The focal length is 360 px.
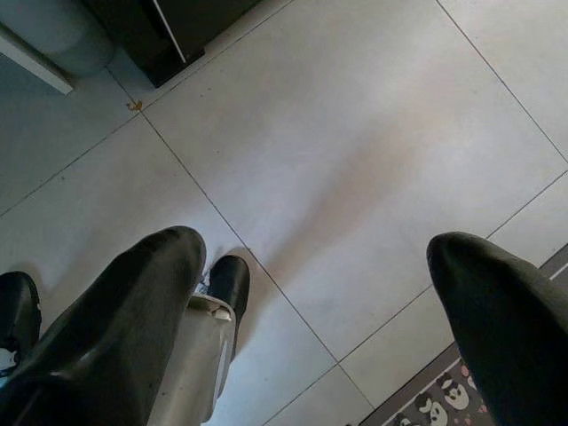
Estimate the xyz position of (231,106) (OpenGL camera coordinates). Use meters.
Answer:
(-0.097, 0.190, -0.648)

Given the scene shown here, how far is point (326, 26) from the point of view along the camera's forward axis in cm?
66.1

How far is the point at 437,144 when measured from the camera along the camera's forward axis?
67.6 centimetres

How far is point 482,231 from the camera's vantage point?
2.194 feet

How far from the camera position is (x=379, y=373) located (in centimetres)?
63.7

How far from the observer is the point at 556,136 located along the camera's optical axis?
69.8cm

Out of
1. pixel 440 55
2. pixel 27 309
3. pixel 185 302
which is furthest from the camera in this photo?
pixel 440 55

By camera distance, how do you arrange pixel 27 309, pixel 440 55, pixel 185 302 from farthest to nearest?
1. pixel 440 55
2. pixel 27 309
3. pixel 185 302

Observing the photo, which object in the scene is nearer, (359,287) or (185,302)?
(185,302)

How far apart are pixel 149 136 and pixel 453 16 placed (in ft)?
2.056

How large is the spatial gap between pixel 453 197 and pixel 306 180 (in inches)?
11.19

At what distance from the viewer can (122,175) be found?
63.6cm

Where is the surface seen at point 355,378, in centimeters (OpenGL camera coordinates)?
(12.7, -30.2, -63.5)

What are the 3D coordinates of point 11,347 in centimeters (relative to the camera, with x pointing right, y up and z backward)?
(-42.7, -21.5, -55.5)

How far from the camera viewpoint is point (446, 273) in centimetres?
9.3

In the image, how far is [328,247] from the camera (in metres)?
0.644

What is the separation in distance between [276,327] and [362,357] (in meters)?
0.164

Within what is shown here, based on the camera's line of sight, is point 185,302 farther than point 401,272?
No

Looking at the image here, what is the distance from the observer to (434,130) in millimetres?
677

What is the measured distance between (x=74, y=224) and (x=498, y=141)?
80.6 centimetres

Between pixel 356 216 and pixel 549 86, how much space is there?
1.574ft

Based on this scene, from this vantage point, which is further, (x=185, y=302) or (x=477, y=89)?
(x=477, y=89)

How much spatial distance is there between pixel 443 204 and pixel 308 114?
0.305m
